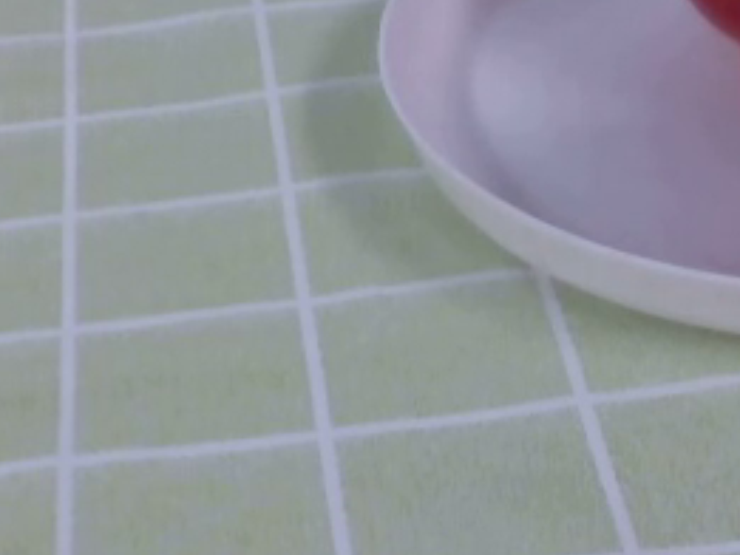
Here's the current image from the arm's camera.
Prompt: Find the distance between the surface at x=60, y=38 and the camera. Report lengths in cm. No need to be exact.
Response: Looks like 44 centimeters.

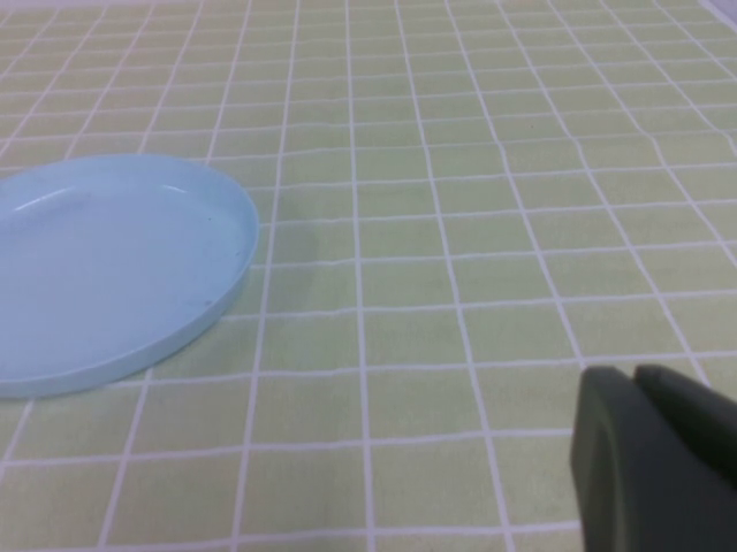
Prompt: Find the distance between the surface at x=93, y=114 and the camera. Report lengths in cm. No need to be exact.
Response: Looks like 56 centimeters.

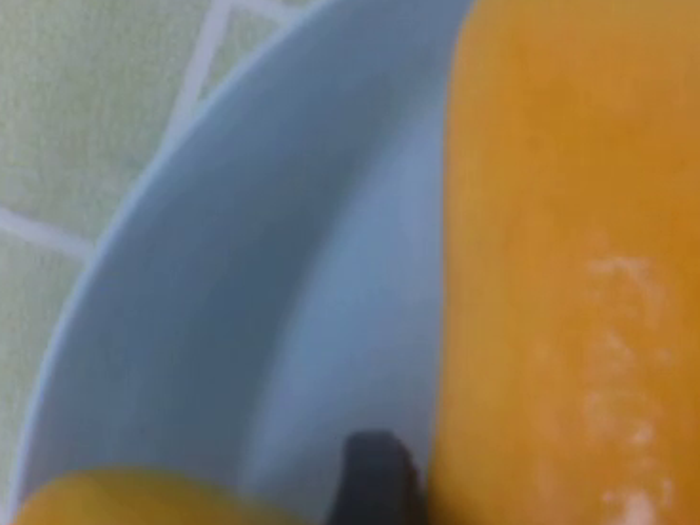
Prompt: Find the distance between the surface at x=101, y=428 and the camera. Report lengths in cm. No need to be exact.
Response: Looks like 15 centimeters.

